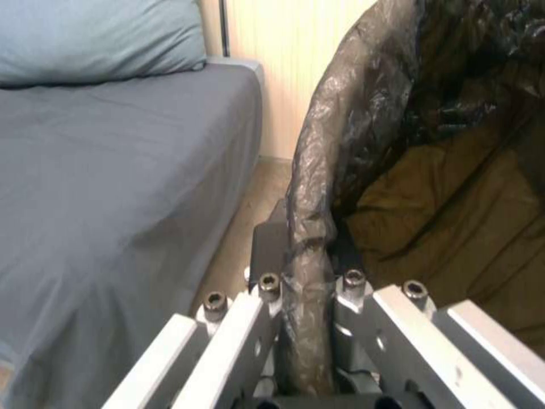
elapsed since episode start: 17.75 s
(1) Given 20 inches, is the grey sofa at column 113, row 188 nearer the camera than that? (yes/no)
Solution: yes
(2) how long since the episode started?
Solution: 17.75 s
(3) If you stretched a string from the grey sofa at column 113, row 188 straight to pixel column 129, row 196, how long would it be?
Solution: I'd say 1.3 inches.
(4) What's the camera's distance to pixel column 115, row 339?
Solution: It's roughly 12.2 inches from the lens.
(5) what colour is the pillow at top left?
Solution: The pillow is a greyish blue.
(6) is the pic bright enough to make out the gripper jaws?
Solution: Yes, it's well lit and the jaws show up clearly.
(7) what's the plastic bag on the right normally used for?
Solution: Lining a bin to hold trash
